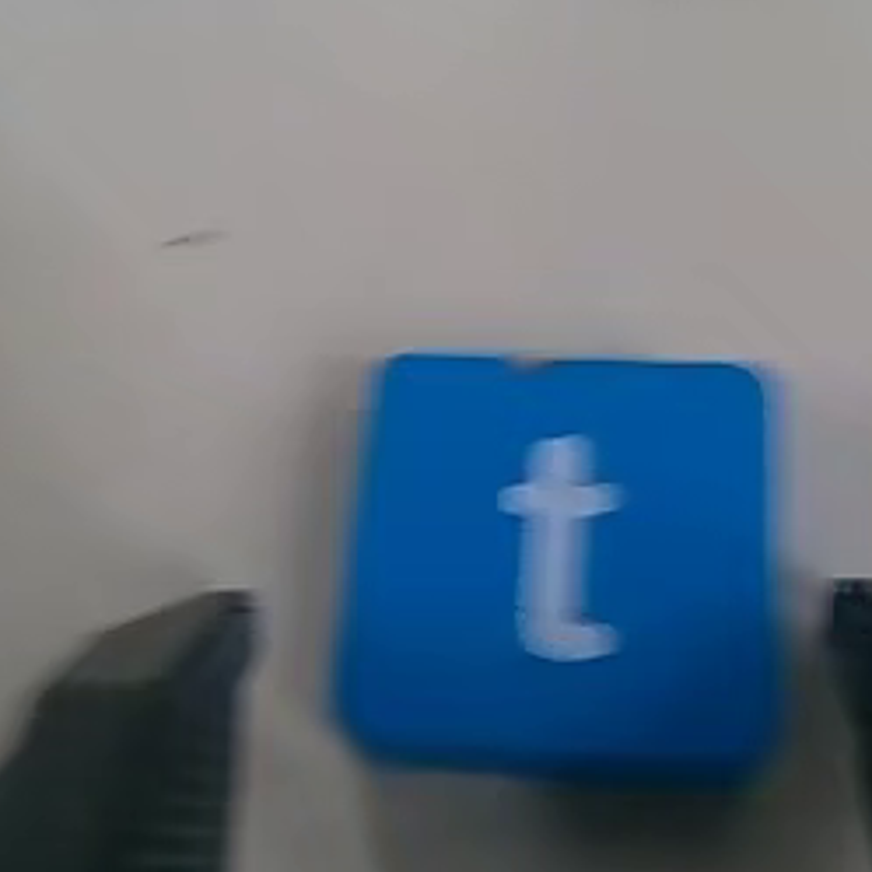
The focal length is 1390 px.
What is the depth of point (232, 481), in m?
0.139
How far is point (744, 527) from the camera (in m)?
0.117
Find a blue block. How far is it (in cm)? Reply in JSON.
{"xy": [562, 565], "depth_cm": 11.7}
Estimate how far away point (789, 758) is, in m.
0.123
